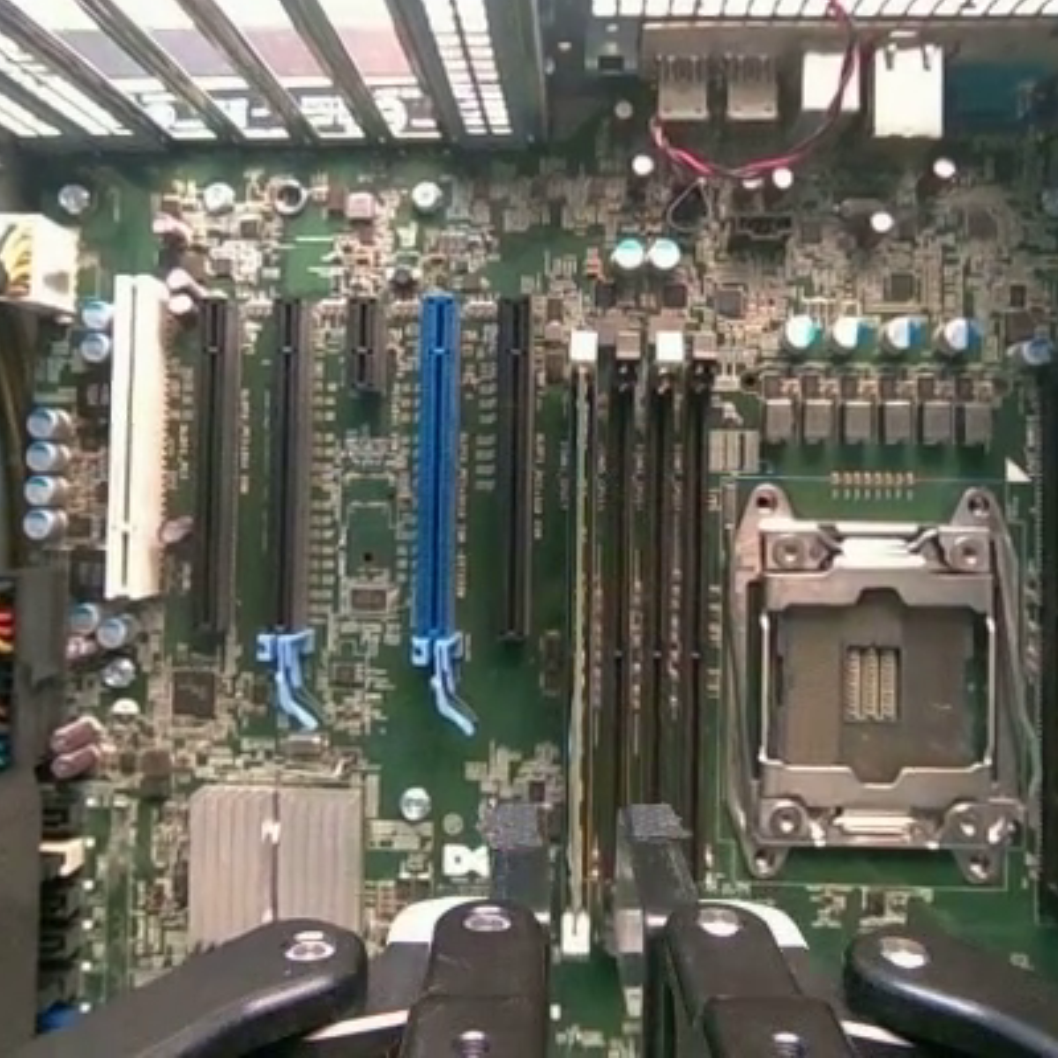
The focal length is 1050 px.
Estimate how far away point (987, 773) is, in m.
0.270
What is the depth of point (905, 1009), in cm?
9.4
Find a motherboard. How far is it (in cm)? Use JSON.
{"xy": [572, 482], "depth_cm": 28.3}
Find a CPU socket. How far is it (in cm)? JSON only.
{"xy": [879, 699], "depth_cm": 27.6}
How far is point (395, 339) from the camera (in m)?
0.289
